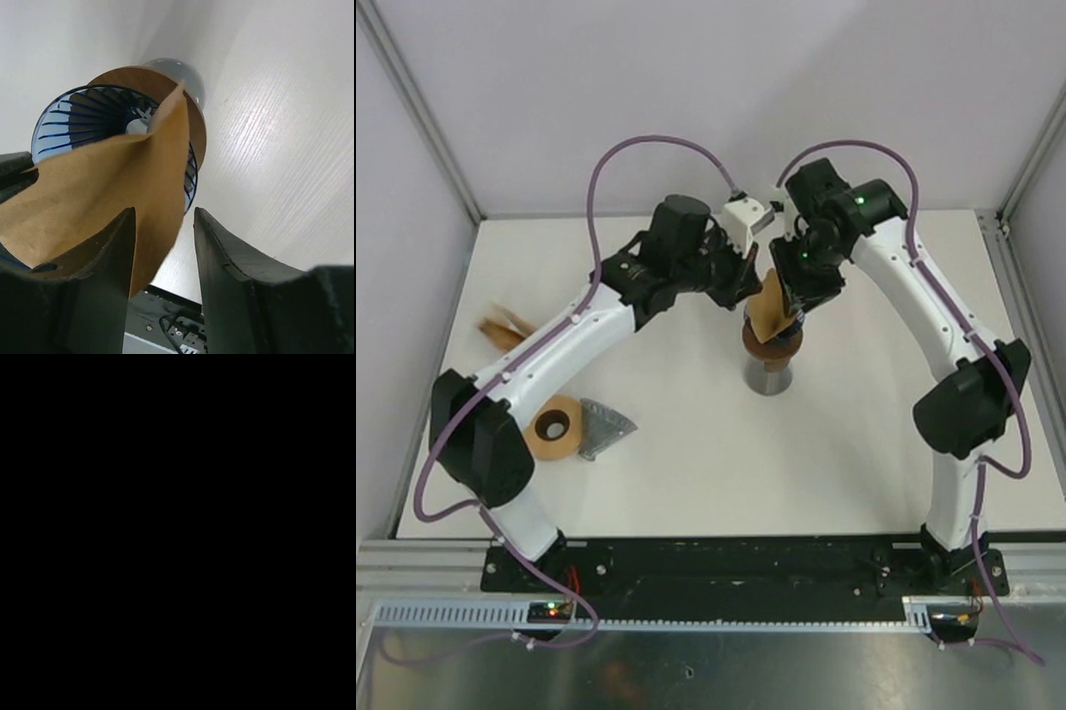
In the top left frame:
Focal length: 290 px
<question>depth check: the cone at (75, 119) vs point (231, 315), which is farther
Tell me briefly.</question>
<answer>The more distant is the cone at (75, 119).</answer>
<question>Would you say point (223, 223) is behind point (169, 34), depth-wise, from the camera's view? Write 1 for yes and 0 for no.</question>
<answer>1</answer>
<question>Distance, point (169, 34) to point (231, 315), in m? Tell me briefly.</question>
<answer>Best guess: 0.294 m.</answer>
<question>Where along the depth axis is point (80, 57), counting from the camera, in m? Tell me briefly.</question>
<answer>Maybe 0.319 m.</answer>
